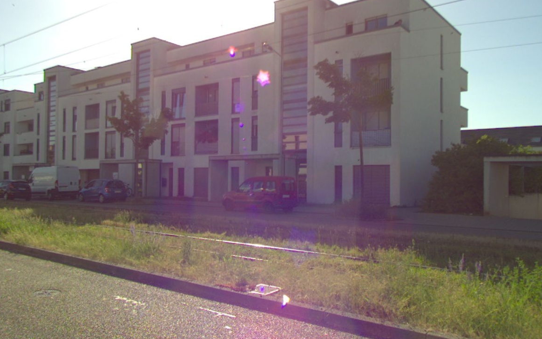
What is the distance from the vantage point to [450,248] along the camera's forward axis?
10.4 metres

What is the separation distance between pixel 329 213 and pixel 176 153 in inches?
745

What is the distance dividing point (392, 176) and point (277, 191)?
7959 millimetres

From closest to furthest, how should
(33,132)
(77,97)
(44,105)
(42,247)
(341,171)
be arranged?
1. (42,247)
2. (341,171)
3. (77,97)
4. (44,105)
5. (33,132)

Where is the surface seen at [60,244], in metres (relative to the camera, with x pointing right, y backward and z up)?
(-3.95, -8.49, -1.37)

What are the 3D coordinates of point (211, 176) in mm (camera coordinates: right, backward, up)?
(-3913, -29974, -412)

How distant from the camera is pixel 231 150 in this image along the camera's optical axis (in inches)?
1312

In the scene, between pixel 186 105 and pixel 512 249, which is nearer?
pixel 512 249

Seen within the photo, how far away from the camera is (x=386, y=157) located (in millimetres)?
26373

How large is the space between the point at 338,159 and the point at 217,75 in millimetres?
11792

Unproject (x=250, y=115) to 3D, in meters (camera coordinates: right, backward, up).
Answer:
(-1.44, -32.27, 3.65)

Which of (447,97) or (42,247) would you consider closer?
(42,247)

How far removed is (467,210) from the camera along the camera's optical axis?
893 inches

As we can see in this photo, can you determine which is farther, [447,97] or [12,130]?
[12,130]

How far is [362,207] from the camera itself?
63.0 ft

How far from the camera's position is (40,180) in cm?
3407

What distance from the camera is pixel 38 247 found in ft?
28.0

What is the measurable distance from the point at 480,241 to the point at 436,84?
848 inches

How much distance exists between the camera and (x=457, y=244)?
38.1 ft

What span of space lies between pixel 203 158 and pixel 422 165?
50.8ft

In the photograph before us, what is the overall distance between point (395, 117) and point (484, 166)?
18.2 feet

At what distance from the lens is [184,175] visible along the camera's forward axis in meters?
36.0

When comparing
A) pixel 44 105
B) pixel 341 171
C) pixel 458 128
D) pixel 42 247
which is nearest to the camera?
pixel 42 247
